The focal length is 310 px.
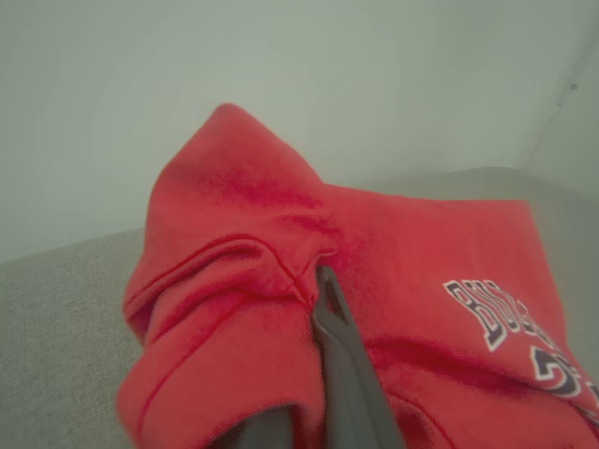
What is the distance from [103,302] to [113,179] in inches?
10.94

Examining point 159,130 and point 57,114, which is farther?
point 159,130

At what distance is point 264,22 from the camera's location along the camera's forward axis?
40.2cm

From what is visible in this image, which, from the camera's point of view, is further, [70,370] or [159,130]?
[159,130]

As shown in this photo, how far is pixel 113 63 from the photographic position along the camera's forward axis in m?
0.349

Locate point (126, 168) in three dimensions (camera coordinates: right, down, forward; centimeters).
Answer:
(-22.9, -7.4, 41.6)

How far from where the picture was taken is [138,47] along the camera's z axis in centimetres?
35.3

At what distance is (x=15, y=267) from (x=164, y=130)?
25.1cm

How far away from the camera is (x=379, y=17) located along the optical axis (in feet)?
1.497

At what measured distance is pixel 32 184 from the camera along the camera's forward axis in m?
0.364

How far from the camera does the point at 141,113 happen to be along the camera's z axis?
0.391m

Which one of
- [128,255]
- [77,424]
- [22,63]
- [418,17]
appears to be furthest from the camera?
[418,17]

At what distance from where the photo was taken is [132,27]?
34.0cm

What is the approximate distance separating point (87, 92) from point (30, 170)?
113 millimetres

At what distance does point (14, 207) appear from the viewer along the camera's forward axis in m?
0.366

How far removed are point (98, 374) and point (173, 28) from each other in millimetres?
366

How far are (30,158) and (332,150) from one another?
41.3 centimetres

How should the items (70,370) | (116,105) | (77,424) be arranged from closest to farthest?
(77,424) → (70,370) → (116,105)

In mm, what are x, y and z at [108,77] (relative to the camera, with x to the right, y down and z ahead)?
(-212, -163, 352)

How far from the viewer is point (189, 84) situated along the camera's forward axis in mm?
402

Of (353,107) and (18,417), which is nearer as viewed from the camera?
(18,417)

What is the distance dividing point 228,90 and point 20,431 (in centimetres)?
40.7

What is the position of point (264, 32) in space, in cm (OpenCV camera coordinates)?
(-4.5, -24.3, 40.7)
